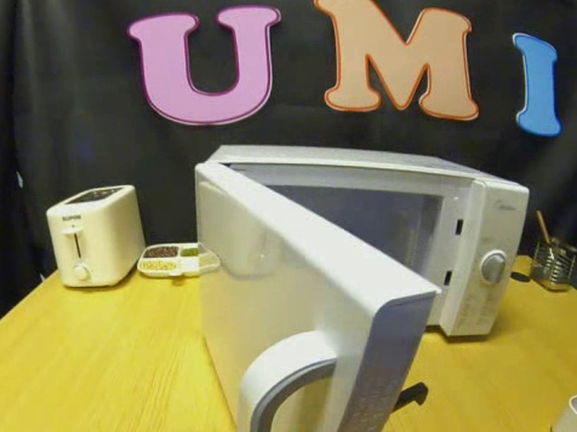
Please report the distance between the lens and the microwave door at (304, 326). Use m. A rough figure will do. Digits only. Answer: 0.16
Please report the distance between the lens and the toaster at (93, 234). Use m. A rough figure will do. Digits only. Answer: 0.57
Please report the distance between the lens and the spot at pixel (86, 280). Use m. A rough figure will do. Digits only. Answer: 0.58
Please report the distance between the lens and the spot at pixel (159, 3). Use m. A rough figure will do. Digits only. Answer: 0.71
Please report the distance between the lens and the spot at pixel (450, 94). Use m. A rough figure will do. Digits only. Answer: 0.78
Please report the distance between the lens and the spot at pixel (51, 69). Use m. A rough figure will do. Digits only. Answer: 0.72
